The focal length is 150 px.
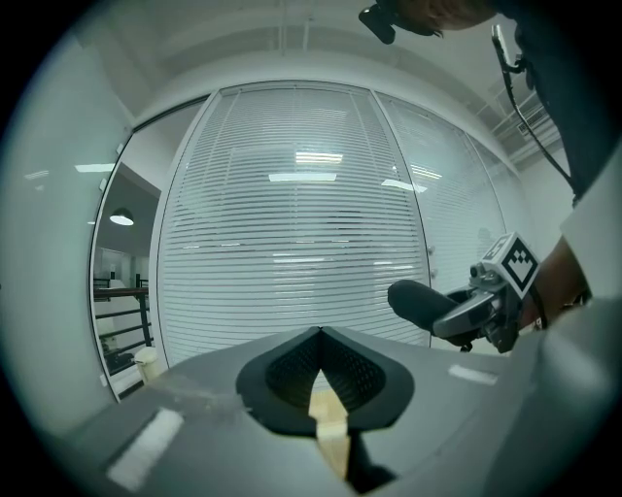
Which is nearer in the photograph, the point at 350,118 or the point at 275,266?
the point at 275,266

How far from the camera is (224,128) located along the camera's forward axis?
0.56 metres

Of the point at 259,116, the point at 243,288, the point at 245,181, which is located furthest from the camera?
the point at 259,116

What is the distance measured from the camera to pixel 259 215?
1.658ft

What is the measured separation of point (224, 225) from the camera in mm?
485

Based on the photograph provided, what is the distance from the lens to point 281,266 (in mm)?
483

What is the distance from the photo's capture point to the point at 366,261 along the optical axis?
0.51 meters

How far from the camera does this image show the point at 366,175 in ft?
1.88

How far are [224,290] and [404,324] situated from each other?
2.245 feet

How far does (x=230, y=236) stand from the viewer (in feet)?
1.58

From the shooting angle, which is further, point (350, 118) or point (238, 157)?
point (350, 118)

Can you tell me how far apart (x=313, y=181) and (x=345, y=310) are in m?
0.50

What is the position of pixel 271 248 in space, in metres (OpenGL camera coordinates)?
(-0.142, 0.006, -0.490)

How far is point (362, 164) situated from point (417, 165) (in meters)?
0.33

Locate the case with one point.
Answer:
(420, 301)

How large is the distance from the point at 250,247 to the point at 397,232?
566 mm

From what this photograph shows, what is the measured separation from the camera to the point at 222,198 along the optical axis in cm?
50.1

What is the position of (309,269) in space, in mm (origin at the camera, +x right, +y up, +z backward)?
(-12, -67, -490)
